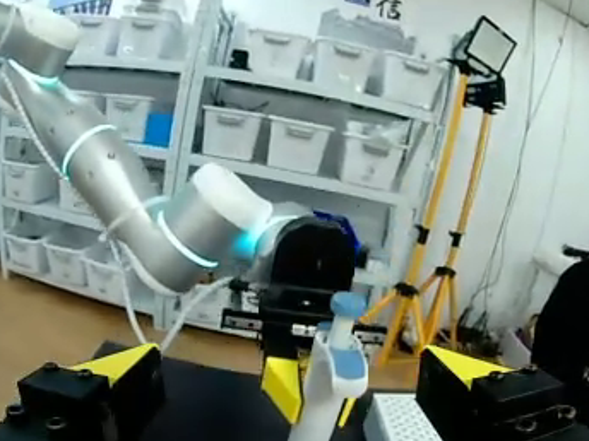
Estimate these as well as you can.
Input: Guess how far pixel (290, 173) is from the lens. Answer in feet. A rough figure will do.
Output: 5
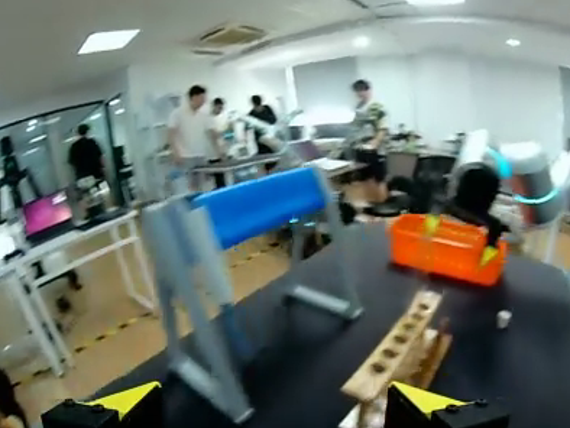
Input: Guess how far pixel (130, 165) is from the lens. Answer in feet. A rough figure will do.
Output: 17
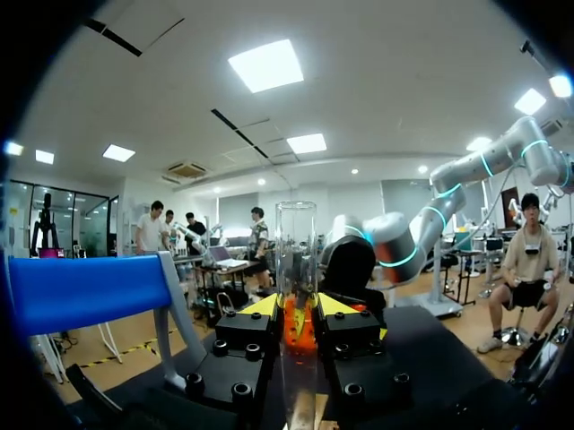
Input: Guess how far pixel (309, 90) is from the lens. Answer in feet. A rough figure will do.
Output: 6
